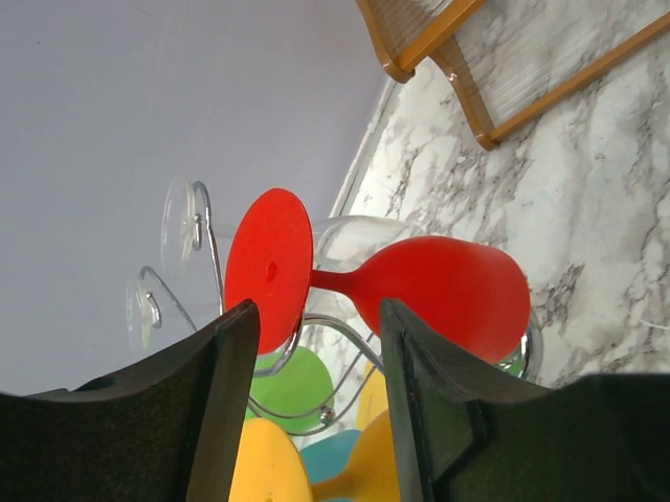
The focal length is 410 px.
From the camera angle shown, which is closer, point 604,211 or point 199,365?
point 199,365

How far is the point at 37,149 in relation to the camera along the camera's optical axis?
413 mm

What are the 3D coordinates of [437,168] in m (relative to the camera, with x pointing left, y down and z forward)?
(-0.126, -0.112, 0.525)

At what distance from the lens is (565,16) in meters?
0.415

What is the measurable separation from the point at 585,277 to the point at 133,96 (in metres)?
0.501

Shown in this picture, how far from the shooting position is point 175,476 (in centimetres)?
7.3

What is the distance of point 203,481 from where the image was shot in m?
0.088

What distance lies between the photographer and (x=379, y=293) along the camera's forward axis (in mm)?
220

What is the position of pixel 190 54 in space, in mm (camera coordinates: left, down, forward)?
(165, -223, 450)

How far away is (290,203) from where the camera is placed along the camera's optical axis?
0.591 feet

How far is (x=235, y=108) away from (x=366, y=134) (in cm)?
21.1

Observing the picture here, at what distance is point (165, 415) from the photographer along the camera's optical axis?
0.069m

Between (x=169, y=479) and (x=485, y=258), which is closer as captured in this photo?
(x=169, y=479)

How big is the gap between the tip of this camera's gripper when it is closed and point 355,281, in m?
0.074

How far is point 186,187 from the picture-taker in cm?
52.5

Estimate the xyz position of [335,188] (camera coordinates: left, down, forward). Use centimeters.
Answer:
(0.5, -11.0, 66.6)

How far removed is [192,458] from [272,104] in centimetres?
51.5

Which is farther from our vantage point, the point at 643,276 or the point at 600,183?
the point at 600,183

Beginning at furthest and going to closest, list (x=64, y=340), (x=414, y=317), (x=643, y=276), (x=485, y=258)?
(x=64, y=340), (x=643, y=276), (x=485, y=258), (x=414, y=317)

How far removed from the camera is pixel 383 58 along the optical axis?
0.364 m

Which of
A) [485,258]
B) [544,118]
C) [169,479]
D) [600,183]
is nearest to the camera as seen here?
[169,479]

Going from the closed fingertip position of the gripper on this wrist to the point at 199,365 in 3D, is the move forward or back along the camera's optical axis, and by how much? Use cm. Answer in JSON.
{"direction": "back", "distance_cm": 6.2}

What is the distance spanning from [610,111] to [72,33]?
51.3cm

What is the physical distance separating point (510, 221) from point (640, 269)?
5.12 inches

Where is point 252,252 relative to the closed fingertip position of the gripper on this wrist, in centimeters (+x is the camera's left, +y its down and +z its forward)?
(3.5, -2.0, 5.2)

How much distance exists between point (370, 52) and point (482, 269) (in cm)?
44.5

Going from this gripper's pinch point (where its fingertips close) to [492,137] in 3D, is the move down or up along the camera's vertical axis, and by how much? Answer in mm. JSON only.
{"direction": "up", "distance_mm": 147}
